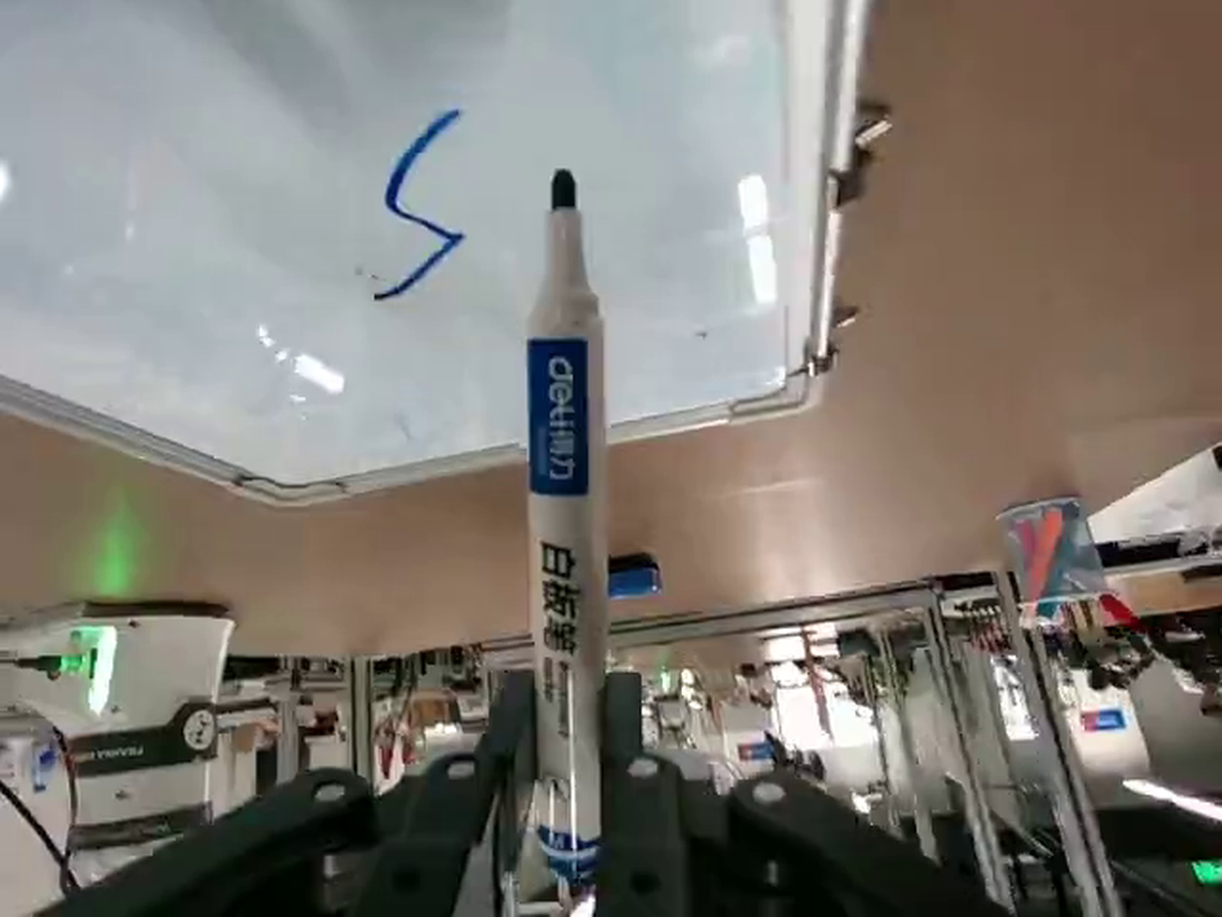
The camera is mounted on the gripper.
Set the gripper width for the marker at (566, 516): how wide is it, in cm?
1.4 cm
